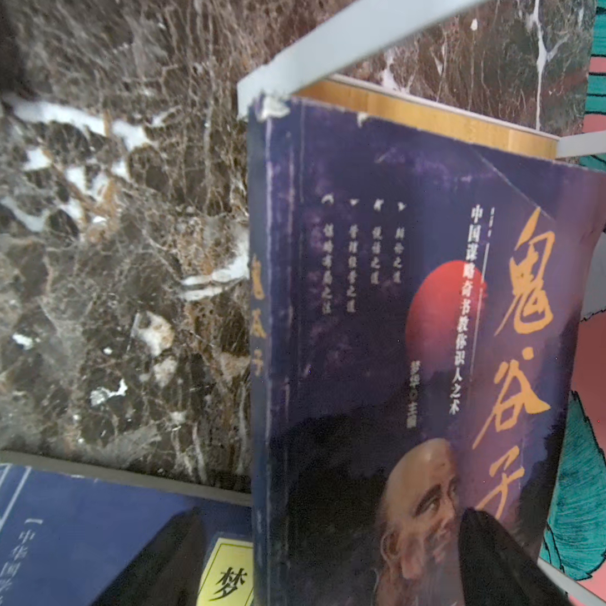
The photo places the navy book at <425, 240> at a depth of 11.1 cm.
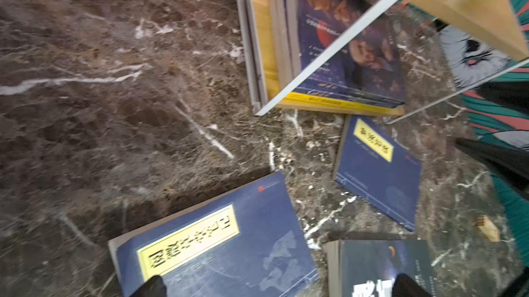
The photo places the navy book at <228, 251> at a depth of 24.6 cm.
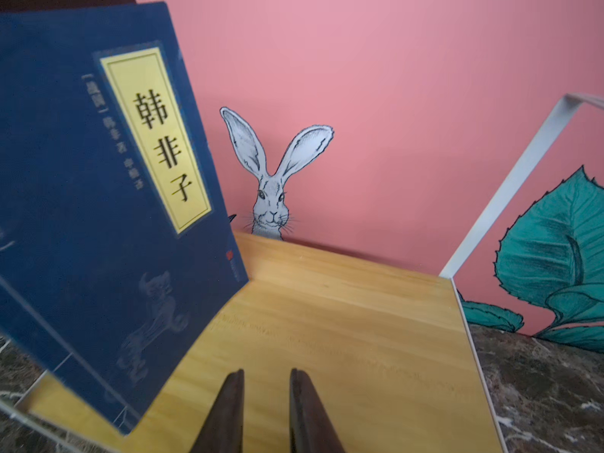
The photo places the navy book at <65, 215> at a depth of 11.1 cm.
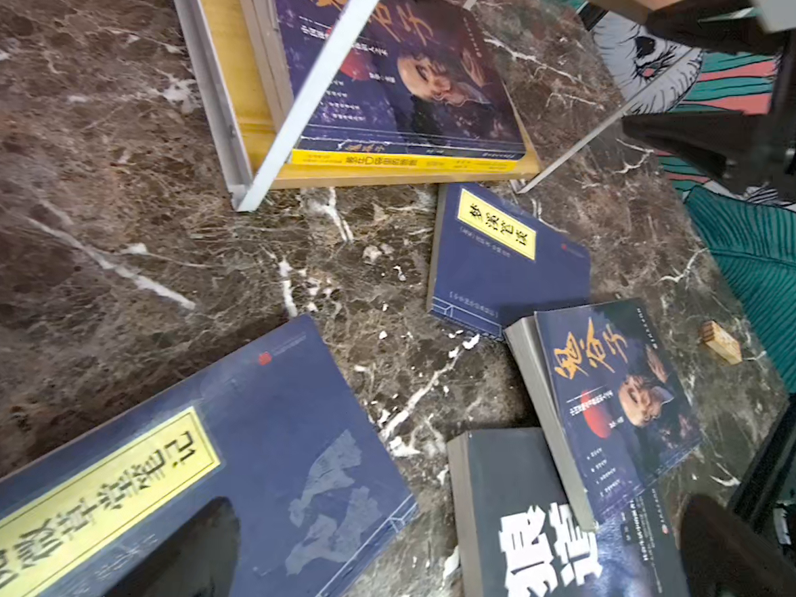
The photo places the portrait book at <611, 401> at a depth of 39.7 cm.
